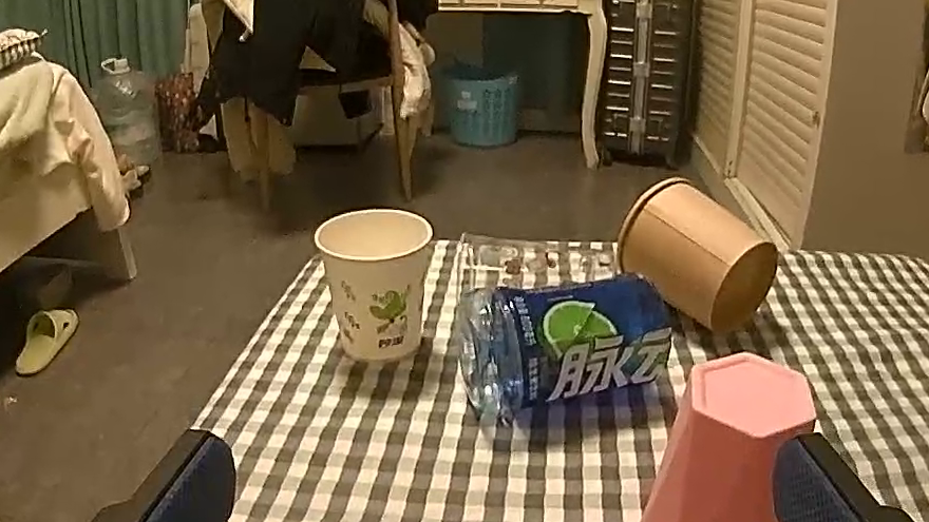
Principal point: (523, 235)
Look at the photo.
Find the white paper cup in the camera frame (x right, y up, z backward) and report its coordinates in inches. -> [-2.7, -0.3, -14.1]
